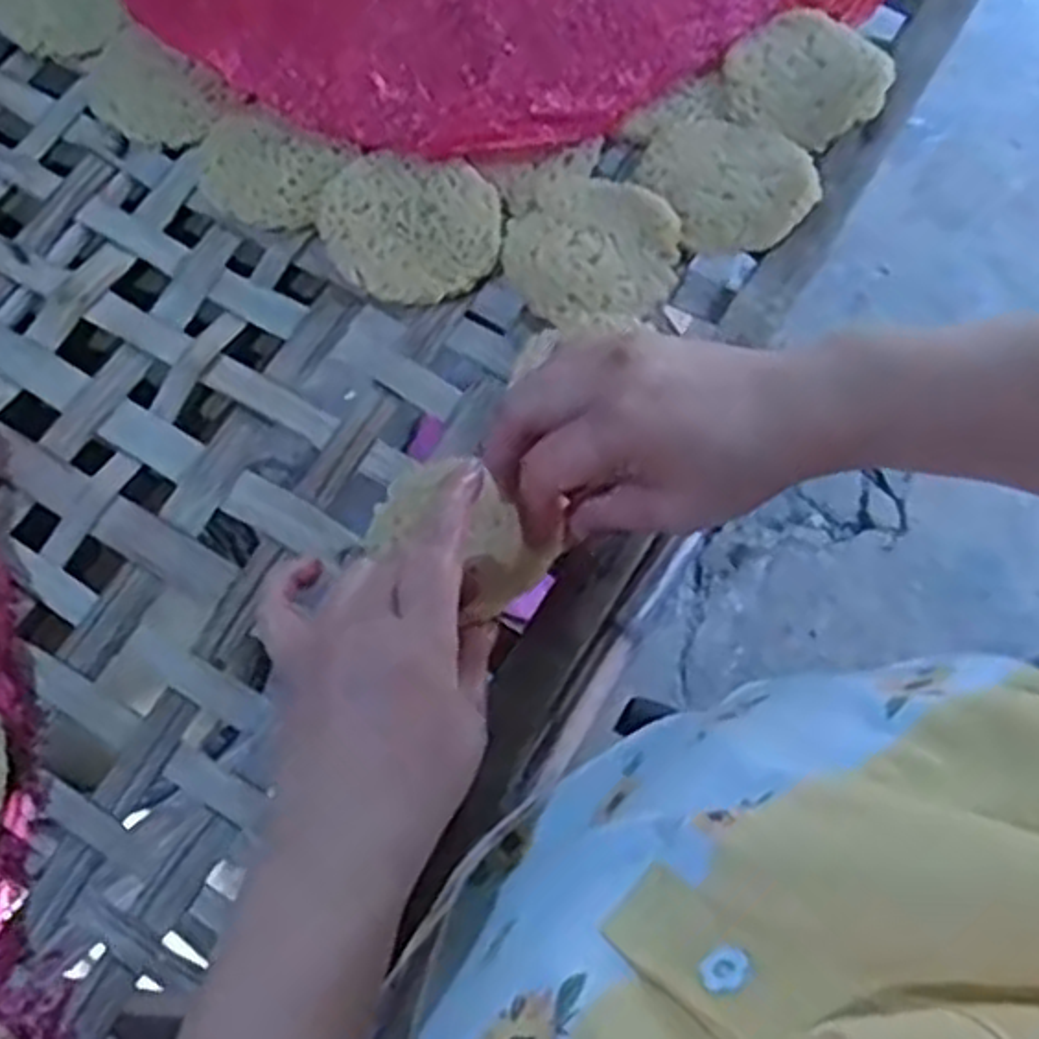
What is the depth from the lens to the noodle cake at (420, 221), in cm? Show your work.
Edges: (315, 224), (502, 224)
True size across the view ~ 8.5 cm
Apparent size = 502 - 315 = 187 px
Focal length ~ 1120 px
Depth = focal length * true size / apparent size = 1120 * 8.5 / 187 = 50.9 cm
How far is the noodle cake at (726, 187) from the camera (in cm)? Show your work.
Edges: (632, 179), (820, 180)
True size across the view ~ 8.7 cm
Apparent size = sqrt((820 - 632)**2 + (180 - 179)**2) = 188 px
Depth = focal length * true size / apparent size = 1120 * 8.7 / 188 = 51.8 cm
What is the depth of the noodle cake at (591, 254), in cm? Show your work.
Edges: (500, 253), (681, 253)
True size across the view ~ 8.2 cm
Apparent size = 681 - 500 = 181 px
Depth = focal length * true size / apparent size = 1120 * 8.2 / 181 = 50.7 cm
